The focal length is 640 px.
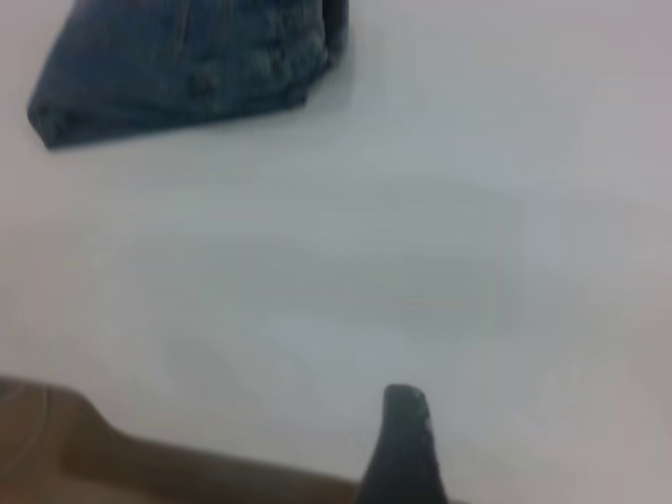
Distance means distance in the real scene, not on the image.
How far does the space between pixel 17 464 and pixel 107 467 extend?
0.066 m

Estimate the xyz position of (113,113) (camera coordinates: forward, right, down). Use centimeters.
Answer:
(56.2, -18.9, -12.6)

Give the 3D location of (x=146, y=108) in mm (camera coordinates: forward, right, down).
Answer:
(560, -160, -130)

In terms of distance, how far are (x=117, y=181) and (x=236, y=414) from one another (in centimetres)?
23.6

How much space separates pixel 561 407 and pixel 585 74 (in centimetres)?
30.6

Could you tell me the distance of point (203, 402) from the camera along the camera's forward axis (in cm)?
46.7

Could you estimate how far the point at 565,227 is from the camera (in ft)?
1.675

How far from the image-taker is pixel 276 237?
52.3 centimetres

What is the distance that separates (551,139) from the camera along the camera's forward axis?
0.549m

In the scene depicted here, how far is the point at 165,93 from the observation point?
549mm

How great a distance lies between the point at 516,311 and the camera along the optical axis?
482 millimetres

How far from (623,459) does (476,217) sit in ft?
0.673

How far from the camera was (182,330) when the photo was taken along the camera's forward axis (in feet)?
1.623

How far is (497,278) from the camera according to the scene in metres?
0.496

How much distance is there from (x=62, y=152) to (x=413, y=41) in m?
0.337

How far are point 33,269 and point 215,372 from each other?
18.4cm

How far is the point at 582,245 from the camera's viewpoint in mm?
502

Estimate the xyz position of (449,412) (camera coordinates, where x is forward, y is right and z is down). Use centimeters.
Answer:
(45.2, 8.4, 10.9)
